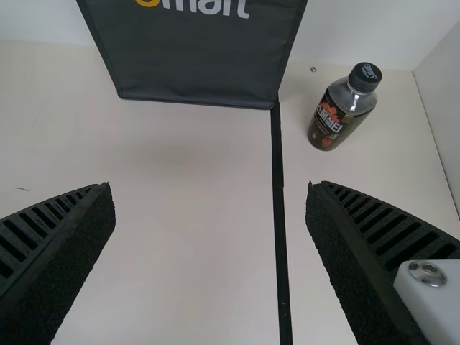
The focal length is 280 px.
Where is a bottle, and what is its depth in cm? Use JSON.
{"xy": [348, 100], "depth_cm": 39.5}
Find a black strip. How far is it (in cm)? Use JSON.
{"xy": [277, 149], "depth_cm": 50.2}
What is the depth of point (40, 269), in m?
0.068
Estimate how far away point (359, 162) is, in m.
0.502
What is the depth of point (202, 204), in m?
0.450
